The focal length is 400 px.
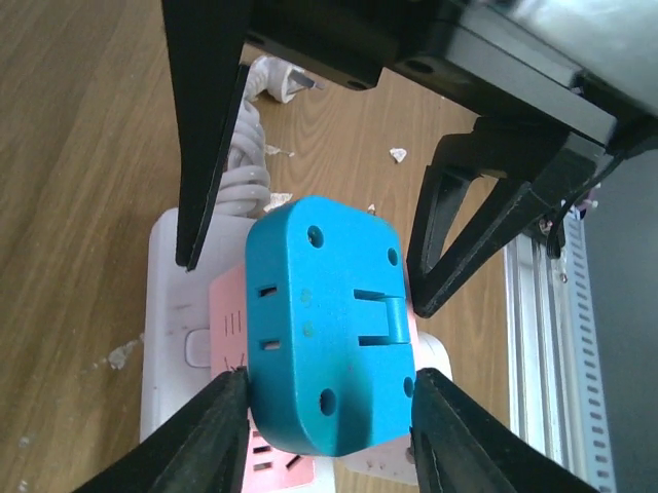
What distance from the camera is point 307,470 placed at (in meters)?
0.170

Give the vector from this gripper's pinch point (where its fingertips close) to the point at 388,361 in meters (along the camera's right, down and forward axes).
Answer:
(0.016, -0.003, 0.018)

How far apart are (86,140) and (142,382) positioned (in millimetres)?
118

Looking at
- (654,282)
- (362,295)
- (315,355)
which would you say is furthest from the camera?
(654,282)

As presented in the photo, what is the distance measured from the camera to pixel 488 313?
1.027ft

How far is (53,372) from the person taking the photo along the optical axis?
0.527ft

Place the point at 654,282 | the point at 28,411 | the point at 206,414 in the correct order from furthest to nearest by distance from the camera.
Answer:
the point at 654,282
the point at 28,411
the point at 206,414

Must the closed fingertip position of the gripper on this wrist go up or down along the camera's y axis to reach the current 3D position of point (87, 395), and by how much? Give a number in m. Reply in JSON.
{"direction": "down", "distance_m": 0.025}

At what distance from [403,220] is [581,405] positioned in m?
0.226

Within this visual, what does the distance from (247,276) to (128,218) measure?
0.399 ft

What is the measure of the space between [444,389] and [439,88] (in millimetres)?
86

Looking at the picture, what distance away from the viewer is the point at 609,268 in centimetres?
43.3

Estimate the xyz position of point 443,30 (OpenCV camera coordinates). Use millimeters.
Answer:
(27, -50, 91)

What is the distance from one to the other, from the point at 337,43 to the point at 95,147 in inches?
5.41

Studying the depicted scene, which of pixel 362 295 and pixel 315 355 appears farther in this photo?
pixel 362 295

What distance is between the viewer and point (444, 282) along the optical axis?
140 mm

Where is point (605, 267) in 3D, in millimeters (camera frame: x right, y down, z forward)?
(300, 18, 431)

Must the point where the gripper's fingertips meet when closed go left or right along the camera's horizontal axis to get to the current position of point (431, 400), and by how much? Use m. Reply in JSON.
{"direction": "right", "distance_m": 0.020}

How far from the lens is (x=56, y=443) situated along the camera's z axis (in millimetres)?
154

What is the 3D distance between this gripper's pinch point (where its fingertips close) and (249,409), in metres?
0.020

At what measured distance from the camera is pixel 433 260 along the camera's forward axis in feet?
0.513

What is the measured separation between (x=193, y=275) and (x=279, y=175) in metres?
0.099

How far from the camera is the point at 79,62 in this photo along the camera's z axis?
0.203 meters

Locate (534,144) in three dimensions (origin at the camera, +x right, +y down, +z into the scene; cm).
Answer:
(6.3, -3.3, 12.3)

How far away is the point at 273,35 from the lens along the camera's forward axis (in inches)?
4.74

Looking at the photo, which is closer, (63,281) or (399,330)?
(399,330)

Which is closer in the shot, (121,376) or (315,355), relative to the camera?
(315,355)
